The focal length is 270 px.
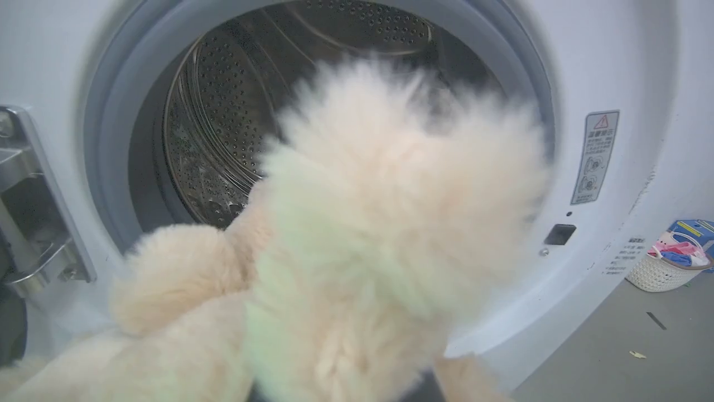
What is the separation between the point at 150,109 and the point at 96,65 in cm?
3.8

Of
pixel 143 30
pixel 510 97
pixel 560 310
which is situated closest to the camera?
pixel 143 30

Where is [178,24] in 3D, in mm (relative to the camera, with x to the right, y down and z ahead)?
(-103, -108, 153)

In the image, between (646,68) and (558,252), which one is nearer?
(646,68)

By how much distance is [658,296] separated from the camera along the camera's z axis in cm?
97.3

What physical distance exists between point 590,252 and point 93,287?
48.1cm

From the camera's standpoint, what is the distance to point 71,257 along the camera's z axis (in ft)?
0.728

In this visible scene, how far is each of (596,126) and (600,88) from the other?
0.097 feet

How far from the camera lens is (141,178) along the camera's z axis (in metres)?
0.216

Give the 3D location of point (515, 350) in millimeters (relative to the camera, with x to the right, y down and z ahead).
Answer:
(206, 179, 343)

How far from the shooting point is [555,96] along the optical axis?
0.191 meters

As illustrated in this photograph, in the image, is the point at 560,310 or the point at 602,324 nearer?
the point at 560,310

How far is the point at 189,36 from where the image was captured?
0.513ft

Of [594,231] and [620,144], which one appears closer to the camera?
[620,144]

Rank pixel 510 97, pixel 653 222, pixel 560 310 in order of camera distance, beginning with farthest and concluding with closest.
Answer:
pixel 560 310, pixel 653 222, pixel 510 97

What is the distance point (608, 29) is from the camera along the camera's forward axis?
0.546 ft

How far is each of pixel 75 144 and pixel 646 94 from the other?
16.19 inches

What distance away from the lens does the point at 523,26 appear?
165 millimetres

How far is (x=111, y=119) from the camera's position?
0.582 ft

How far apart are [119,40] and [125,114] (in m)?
0.045

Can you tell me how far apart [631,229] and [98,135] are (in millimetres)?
443

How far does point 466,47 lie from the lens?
7.33 inches

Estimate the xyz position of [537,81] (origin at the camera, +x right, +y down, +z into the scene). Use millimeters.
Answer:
(124, -88, 181)
